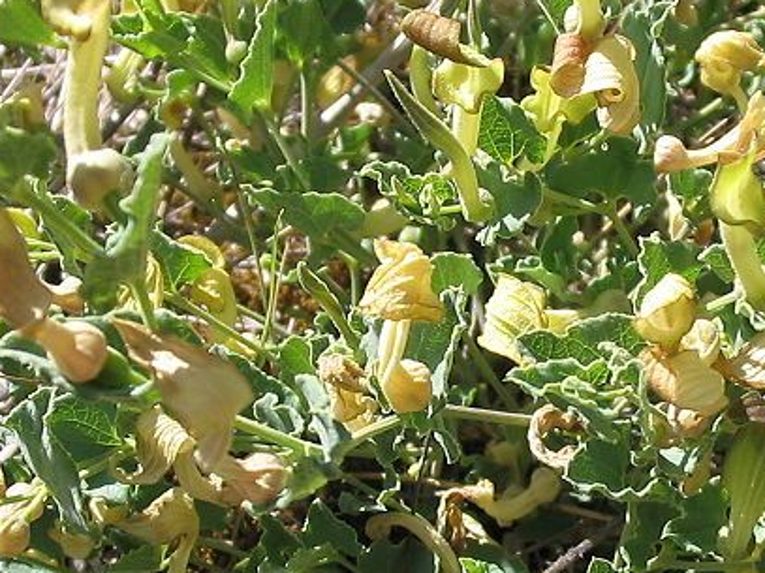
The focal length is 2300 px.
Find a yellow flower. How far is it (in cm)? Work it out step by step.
Location: (192, 387)
Endpoints: (123, 320), (230, 436)
Size in the image = √((230 - 123)² + (436 - 320)²) = 158 px
Actual size ≈ 2.3 cm
Distance from the camera = focal length · actual size / size in the image = 2300 · 2.3 / 158 = 33.5 cm
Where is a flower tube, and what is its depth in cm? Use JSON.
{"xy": [83, 79], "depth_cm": 36.6}
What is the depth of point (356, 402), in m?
0.402
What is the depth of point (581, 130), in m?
0.441
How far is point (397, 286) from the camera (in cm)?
38.9
